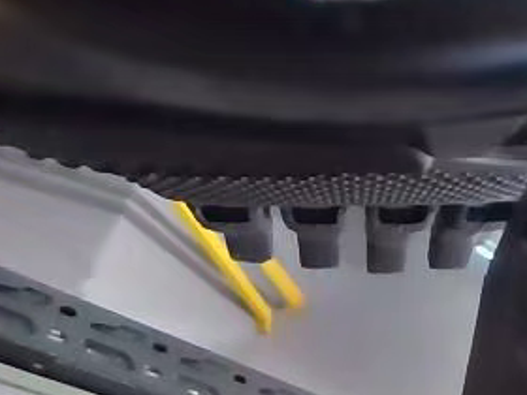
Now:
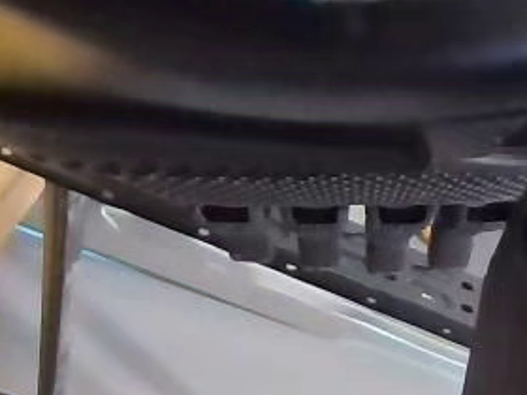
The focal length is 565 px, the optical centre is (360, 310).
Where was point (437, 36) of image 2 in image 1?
on the gripper
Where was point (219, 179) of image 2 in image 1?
on the gripper
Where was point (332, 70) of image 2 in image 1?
on the gripper
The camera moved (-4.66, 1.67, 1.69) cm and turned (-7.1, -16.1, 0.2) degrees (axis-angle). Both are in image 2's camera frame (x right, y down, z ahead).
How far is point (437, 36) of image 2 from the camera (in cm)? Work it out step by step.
In image 1: it moves with the camera, so can't triangulate
Estimated depth ≈ 4.5 cm
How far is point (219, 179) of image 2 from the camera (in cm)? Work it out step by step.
In image 1: it moves with the camera, so can't triangulate
Estimated depth ≈ 6.6 cm
